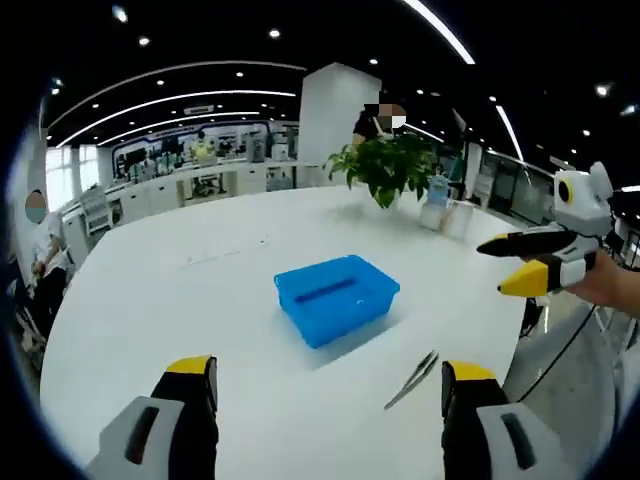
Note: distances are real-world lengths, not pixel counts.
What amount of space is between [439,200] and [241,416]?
822 mm

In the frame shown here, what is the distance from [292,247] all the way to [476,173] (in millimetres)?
5709

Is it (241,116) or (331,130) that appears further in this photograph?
(241,116)

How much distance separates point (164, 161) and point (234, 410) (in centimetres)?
521.4

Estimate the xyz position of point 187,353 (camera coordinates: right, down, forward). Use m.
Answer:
(-0.204, 0.134, 0.225)

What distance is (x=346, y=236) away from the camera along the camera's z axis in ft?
1.981

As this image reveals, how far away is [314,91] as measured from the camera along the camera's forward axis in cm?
251.6

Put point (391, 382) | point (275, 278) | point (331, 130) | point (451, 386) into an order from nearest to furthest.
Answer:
point (451, 386)
point (391, 382)
point (275, 278)
point (331, 130)

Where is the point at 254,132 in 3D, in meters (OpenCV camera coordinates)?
(-1.840, -3.000, 4.144)

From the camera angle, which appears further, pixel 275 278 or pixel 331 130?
pixel 331 130

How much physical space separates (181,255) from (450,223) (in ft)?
2.809

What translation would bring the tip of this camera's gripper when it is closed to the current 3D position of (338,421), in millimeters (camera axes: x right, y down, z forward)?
(4, 121, 66)

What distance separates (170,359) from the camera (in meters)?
0.208

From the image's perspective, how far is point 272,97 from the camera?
12.642ft

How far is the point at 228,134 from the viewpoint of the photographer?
3.876 meters

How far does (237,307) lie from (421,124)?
544.2cm

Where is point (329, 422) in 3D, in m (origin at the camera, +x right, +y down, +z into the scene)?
(-0.002, 0.179, 0.180)

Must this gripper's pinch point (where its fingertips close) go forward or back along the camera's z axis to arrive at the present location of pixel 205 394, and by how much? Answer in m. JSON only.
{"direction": "back", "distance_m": 0.055}

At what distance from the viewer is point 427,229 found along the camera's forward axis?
0.729 m

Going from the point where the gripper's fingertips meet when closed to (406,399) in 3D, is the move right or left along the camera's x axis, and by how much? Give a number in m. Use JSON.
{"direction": "right", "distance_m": 0.088}

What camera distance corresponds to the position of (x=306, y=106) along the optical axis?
2.758 meters

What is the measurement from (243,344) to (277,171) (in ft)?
12.131

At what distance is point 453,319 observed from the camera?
0.331 m

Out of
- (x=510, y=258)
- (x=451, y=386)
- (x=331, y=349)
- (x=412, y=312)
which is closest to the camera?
(x=451, y=386)

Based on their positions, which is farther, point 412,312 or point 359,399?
point 412,312

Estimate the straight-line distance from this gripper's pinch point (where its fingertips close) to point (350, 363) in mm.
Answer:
161

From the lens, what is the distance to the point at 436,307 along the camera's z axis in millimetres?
359
